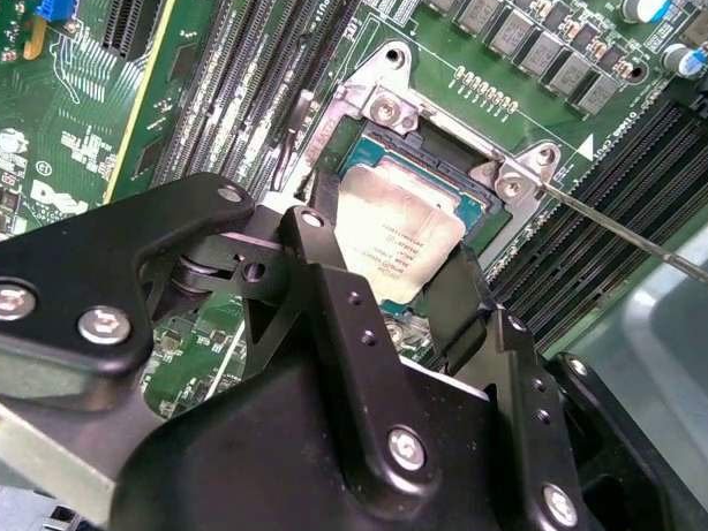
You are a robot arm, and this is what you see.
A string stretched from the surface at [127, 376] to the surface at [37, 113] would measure 0.122 metres.
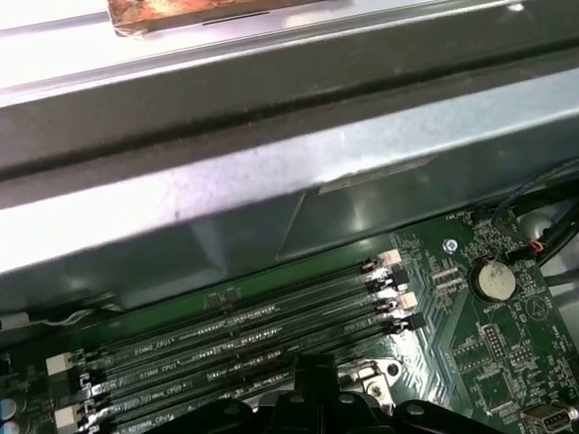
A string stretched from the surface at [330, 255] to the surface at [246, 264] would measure 0.050 metres.
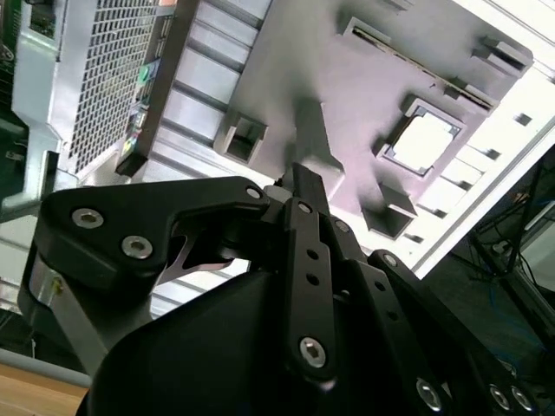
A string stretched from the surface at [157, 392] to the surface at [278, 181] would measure 0.117 metres.
